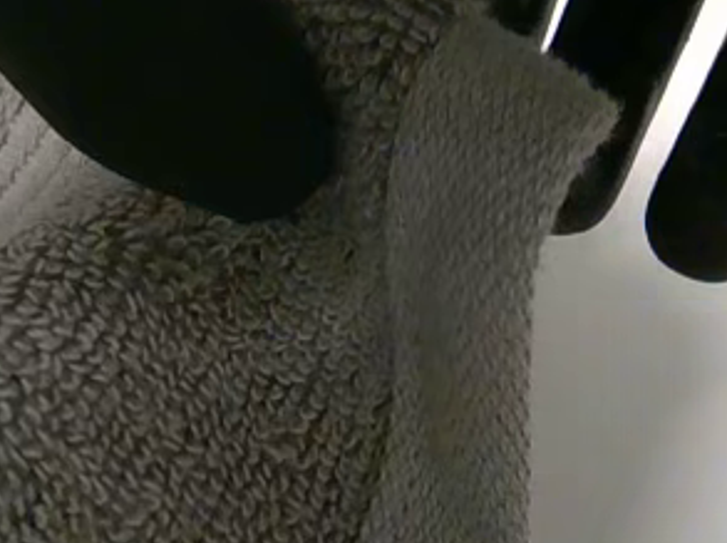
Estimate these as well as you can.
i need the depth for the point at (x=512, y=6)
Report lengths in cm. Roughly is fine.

The point at (x=512, y=6) sits about 14cm away.

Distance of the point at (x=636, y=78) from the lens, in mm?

Depth: 125mm.

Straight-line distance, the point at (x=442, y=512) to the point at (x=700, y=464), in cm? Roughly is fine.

7cm or so.

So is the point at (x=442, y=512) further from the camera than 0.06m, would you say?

Yes

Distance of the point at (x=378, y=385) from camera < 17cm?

Yes

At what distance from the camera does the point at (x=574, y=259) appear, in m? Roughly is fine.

Maybe 0.18m.

